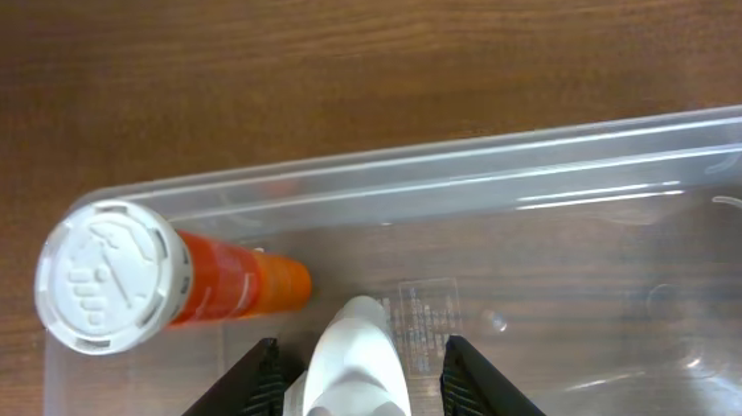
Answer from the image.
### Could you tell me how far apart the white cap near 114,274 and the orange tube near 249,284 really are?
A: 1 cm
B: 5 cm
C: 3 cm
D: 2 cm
B

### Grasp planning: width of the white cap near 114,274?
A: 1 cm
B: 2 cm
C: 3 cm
C

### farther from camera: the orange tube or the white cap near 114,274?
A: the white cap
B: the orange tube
B

